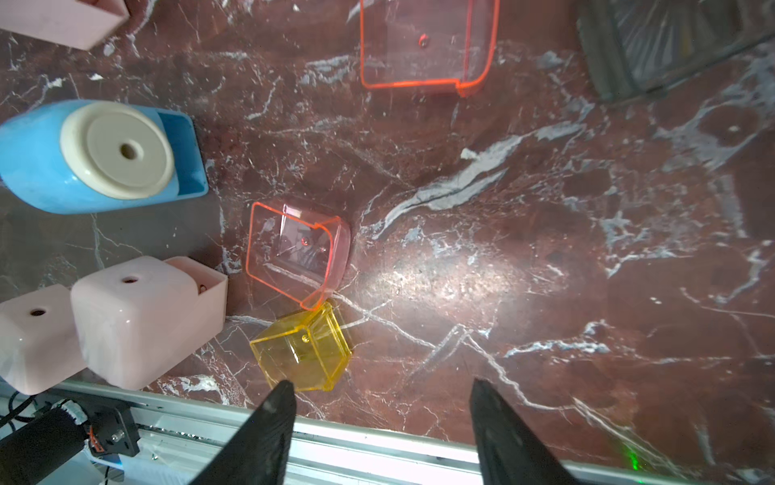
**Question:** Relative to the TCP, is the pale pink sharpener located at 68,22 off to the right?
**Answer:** No

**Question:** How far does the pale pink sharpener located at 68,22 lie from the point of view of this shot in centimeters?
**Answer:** 18 cm

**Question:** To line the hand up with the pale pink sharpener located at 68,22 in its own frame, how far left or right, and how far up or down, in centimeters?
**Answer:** 21 cm to the left, 13 cm up

